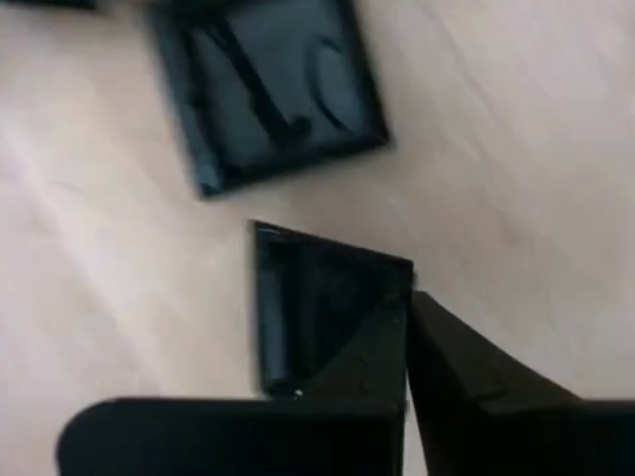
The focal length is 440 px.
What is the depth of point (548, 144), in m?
0.133
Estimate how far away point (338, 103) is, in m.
0.139
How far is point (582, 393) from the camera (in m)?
0.147
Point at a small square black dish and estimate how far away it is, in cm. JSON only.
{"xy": [269, 80], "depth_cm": 14.1}
